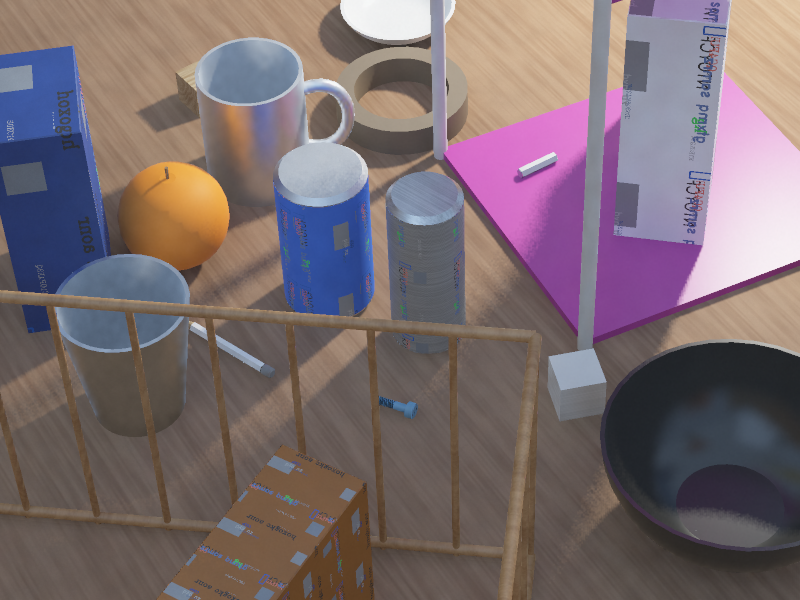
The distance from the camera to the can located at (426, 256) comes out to 1.3 metres.
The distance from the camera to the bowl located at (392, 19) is 1.7 metres.
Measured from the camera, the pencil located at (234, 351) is 1.4 metres away.
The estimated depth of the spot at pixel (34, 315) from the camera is 1.4 metres.
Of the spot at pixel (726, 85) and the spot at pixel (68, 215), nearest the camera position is the spot at pixel (68, 215).
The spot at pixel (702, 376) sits 1.3 metres from the camera.
